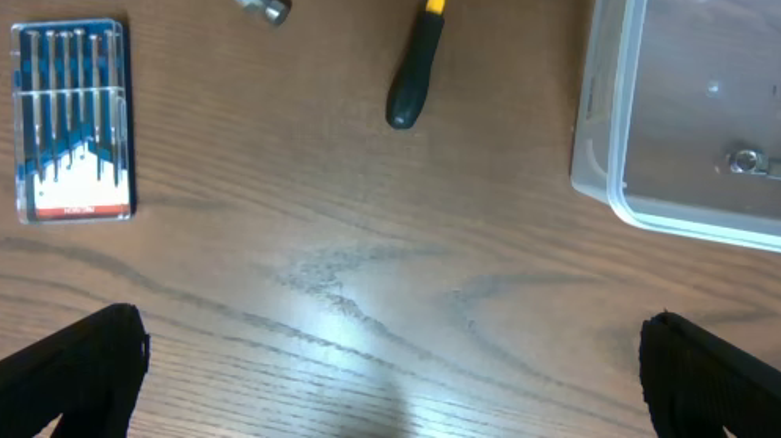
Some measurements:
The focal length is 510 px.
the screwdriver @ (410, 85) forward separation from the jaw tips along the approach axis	24.3 centimeters
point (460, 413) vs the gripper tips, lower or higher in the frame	lower
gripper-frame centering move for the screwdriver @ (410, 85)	right by 1.0 centimeters, down by 3.1 centimeters
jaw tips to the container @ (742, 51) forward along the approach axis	25.9 centimeters
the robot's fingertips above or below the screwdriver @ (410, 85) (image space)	below
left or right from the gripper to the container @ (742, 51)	right
